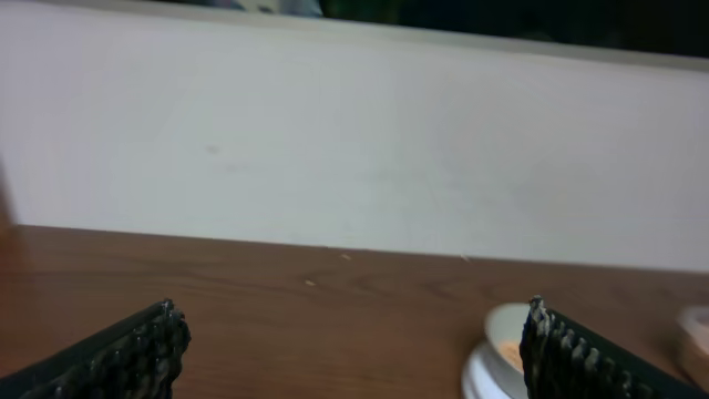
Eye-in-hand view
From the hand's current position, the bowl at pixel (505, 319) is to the right.
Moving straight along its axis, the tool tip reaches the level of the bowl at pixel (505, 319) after 23.9 cm.
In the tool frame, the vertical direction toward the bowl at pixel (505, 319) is down.
